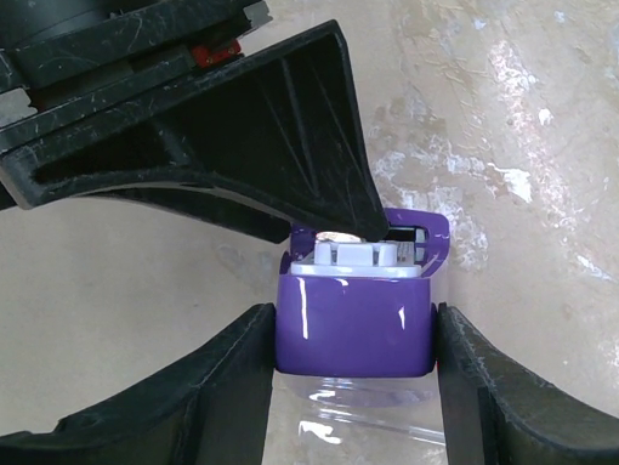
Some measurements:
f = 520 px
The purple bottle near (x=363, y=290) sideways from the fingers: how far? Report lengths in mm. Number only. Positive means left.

-3

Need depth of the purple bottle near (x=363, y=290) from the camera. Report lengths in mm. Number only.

126

